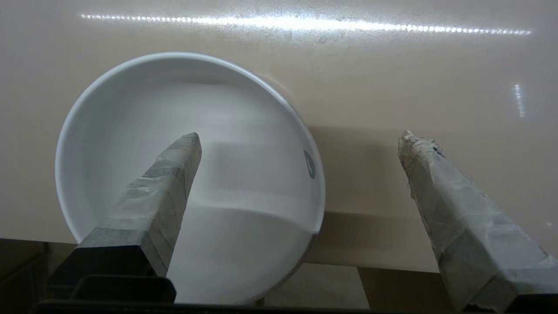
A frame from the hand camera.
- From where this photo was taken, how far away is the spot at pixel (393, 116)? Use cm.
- Close to 16 cm.
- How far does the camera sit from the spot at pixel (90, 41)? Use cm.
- Approximately 17 cm.
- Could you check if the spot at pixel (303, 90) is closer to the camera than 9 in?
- Yes
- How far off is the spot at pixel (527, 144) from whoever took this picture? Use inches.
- Looks like 6 in.
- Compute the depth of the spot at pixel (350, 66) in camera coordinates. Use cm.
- I'd say 16 cm.
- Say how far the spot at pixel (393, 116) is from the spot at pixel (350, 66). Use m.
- Around 0.04 m.
